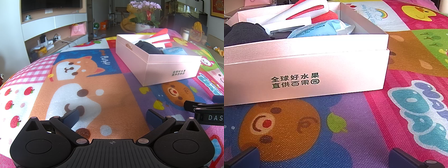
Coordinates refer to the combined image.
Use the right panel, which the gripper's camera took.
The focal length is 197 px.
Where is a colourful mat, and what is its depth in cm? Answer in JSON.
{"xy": [427, 73], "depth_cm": 28.1}
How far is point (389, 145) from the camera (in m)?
0.160
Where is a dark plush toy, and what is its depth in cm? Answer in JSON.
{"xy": [243, 33], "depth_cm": 20.5}
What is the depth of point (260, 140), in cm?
16.5
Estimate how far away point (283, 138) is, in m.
0.168
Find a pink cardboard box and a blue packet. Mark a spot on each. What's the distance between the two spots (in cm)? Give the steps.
Pink cardboard box: pixel (295, 73), depth ~ 18.7 cm
Blue packet: pixel (319, 29), depth ~ 19.7 cm
Gap across the image ~ 5.3 cm
Depth gap = 19.7 - 18.7 = 1.0 cm
Distance = sqrt(gap across the image**2 + depth gap**2) = sqrt(5.3**2 + 1.0**2) = 5.4 cm
